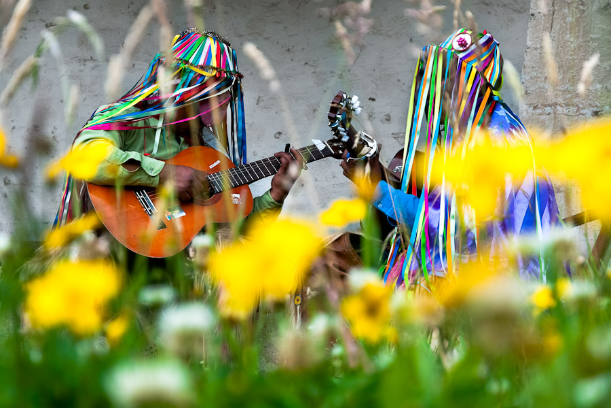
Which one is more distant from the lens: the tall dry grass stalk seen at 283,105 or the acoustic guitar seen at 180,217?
The acoustic guitar

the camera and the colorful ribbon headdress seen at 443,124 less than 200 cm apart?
Nope

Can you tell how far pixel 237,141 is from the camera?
350.4 cm

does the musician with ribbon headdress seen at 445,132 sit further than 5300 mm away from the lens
Nope

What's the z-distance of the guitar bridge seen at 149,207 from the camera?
316.0 cm

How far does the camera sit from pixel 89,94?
401.6 cm

